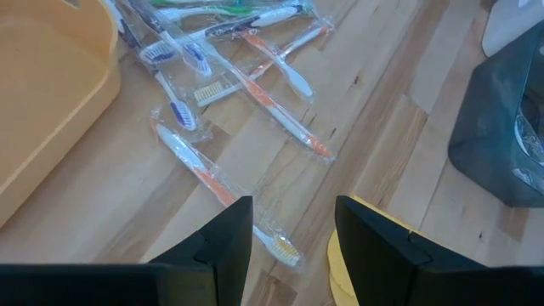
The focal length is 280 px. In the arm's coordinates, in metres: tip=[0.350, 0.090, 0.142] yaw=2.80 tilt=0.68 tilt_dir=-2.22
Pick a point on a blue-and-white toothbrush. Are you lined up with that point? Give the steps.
Blue-and-white toothbrush: pixel (185, 118)
Spot straight below the gripper: (245, 224)
Error right in the image ≈ -0.059 m
Error up in the image ≈ 0.092 m
Image right, in the arm's axes = (cos(yaw), sin(yaw)) = (cos(2.80), sin(2.80)) = (-0.942, 0.335)
Image up, in the arm's axes = (-sin(yaw), cos(yaw)) = (-0.335, -0.942)
Move = error right · image right + error up · image up = -0.059 · (-0.942, 0.335) + 0.092 · (-0.335, -0.942) = (0.025, -0.106) m
Goal = tip + move = (0.350, 0.090) + (0.025, -0.106) = (0.375, -0.016) m
Length of the move = √(0.025² + (-0.106)²) = 0.109 m
Lined up (within 0.02 m)? 0.109 ≥ 0.02, so no
